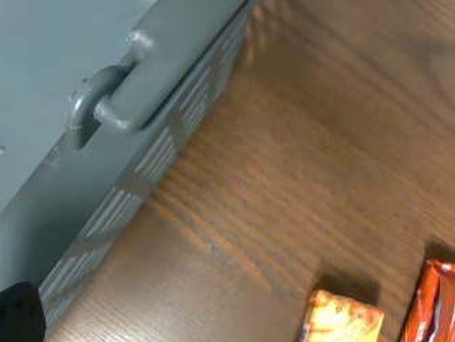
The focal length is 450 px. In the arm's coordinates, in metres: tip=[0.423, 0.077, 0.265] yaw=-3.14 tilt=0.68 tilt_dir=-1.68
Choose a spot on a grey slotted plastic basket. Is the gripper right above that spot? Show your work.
Grey slotted plastic basket: pixel (15, 110)
Going straight down, the gripper lands at: (219, 268)
Offset right in the picture ≈ -0.173 m
Offset up in the picture ≈ 0.124 m
Picture right, in the arm's axes = (cos(yaw), sin(yaw)) = (cos(-3.14), sin(-3.14)) = (-1.000, -0.002)
Picture up, in the arm's axes = (-sin(yaw), cos(yaw)) = (0.002, -1.000)
Move = offset right × picture right + offset up × picture up = -0.173 × (-1.000, -0.002) + 0.124 × (0.002, -1.000) = (0.173, -0.124) m
Goal = tip + move = (0.423, 0.077) + (0.173, -0.124) = (0.596, -0.047) m
Distance to move = √(0.173² + (-0.124)²) = 0.213 m
Lined up (within 0.02 m)? 0.213 ≥ 0.02, so no
